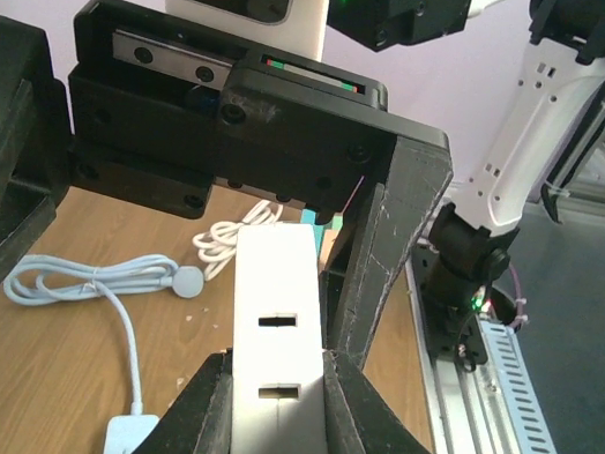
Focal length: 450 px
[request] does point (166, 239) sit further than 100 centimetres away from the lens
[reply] no
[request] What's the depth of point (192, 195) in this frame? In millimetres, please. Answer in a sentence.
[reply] The distance from the camera to point (192, 195) is 170 millimetres.
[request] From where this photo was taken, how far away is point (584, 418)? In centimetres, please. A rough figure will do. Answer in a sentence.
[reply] From where the picture was taken, point (584, 418) is about 52 centimetres away.
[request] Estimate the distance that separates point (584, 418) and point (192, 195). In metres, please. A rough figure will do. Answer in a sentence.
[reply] The vector from point (584, 418) to point (192, 195) has a length of 0.54 metres.
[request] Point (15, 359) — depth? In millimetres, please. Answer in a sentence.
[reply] The distance between the lens and point (15, 359) is 433 millimetres.
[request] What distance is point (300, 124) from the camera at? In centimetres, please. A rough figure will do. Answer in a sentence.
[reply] From the lens, point (300, 124) is about 14 centimetres away.
